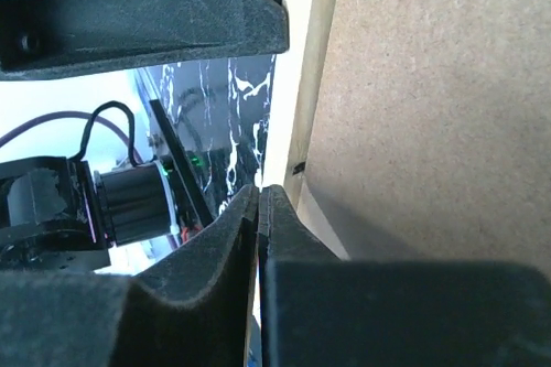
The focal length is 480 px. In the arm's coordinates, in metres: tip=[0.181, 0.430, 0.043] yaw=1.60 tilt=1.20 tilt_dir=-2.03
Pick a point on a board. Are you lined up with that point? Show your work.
Board: at (532, 89)
Spot straight below the gripper: (316, 181)
Offset right in the image: about 0.071 m
Offset up in the image: about 0.052 m
Image right, in the arm's axes = (cos(yaw), sin(yaw)) = (cos(1.60), sin(1.60)) = (-0.029, 1.000)
Image up, in the arm's axes = (-sin(yaw), cos(yaw)) = (-1.000, -0.029)
Move = offset right * image right + offset up * image up = 0.071 * (-0.029, 1.000) + 0.052 * (-1.000, -0.029) = (-0.054, 0.069) m
Goal = tip + move = (0.181, 0.430) + (-0.054, 0.069) = (0.127, 0.499) m
Distance to move = sqrt((-0.054)^2 + 0.069^2) = 0.088 m
Lined up (within 0.02 m)? 0.088 >= 0.02, so no
